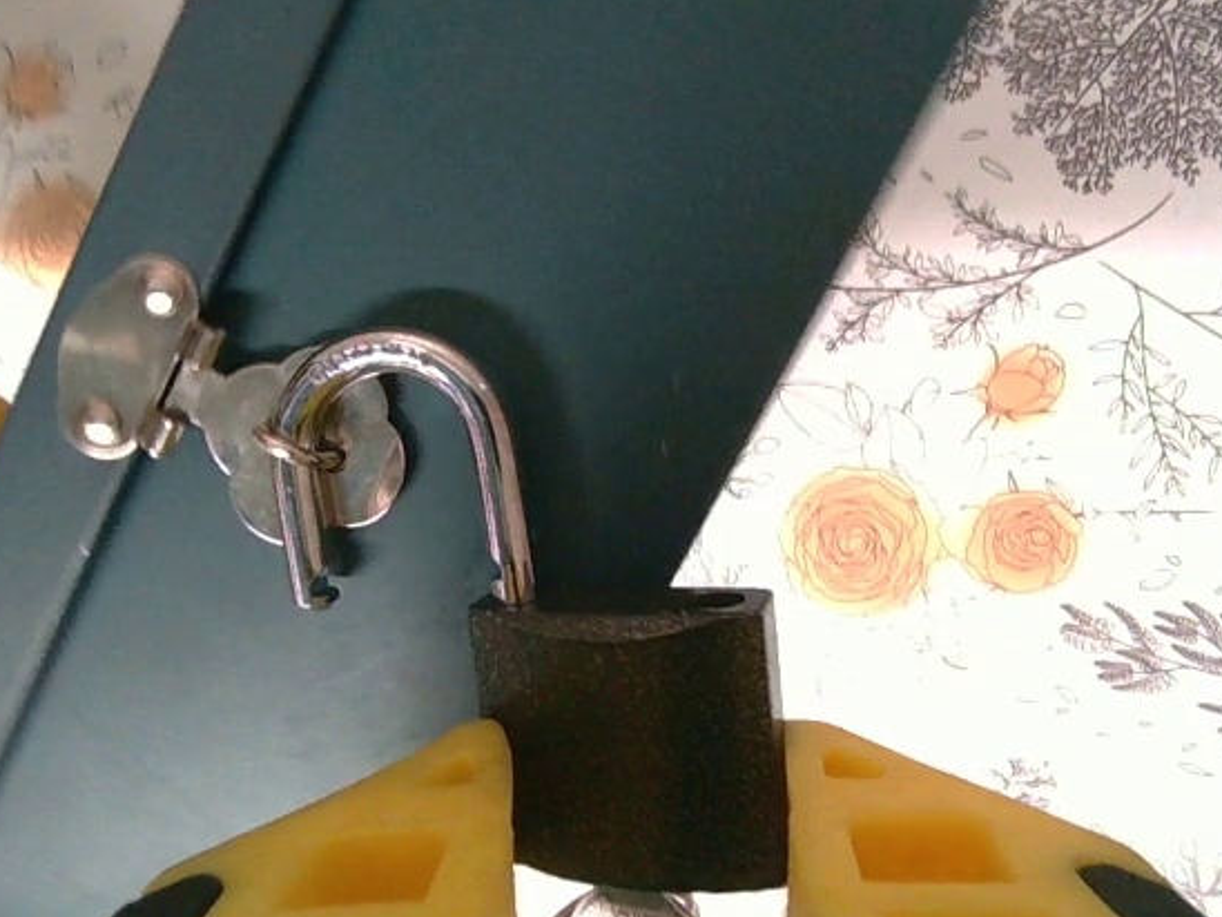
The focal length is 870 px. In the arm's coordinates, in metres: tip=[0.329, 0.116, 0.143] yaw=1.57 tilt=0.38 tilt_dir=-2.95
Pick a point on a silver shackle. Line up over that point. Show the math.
Silver shackle: at (353, 360)
Going straight down, the gripper lands at: (646, 770)
Gap right in the picture ≈ -0.028 m
Gap up in the picture ≈ 0.045 m
Picture right, in the arm's axes = (cos(yaw), sin(yaw)) = (cos(1.57), sin(1.57)) = (0.001, 1.000)
Picture up, in the arm's axes = (-sin(yaw), cos(yaw)) = (-1.000, 0.001)
Move = gap right · picture right + gap up · picture up = -0.028 · (0.001, 1.000) + 0.045 · (-1.000, 0.001) = (-0.045, -0.028) m
Goal = tip + move = (0.329, 0.116) + (-0.045, -0.028) = (0.284, 0.088) m
Distance to move = √((-0.045)² + (-0.028)²) = 0.053 m
Lined up before the move (within 0.02 m)? 0.053 ≥ 0.02, so no
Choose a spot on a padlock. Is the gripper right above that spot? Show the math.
Padlock: at (636, 706)
Going straight down, the gripper lands at: (646, 770)
Gap right in the picture ≈ 0.000 m
Gap up in the picture ≈ 0.011 m
Picture right, in the arm's axes = (cos(yaw), sin(yaw)) = (cos(1.57), sin(1.57)) = (0.001, 1.000)
Picture up, in the arm's axes = (-sin(yaw), cos(yaw)) = (-1.000, 0.001)
Move = gap right · picture right + gap up · picture up = 0.000 · (0.001, 1.000) + 0.011 · (-1.000, 0.001) = (-0.011, 0.000) m
Goal = tip + move = (0.329, 0.116) + (-0.011, 0.000) = (0.318, 0.116) m
Distance to move = √((-0.011)² + 0.000²) = 0.011 m
Lined up (within 0.02 m)? 0.011 < 0.02, so yes
